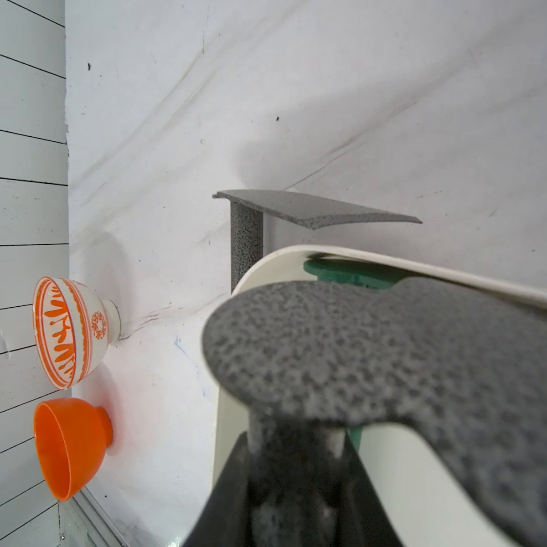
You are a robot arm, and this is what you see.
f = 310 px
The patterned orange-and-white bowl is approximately 10.1 cm in width.
